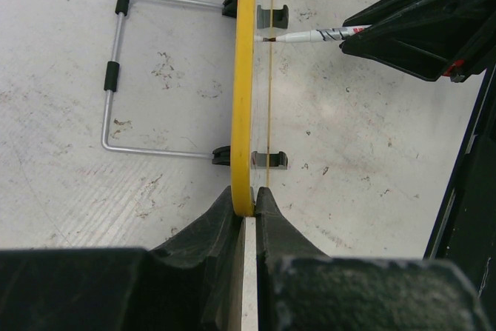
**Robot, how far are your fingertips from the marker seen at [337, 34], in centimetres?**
17.3 centimetres.

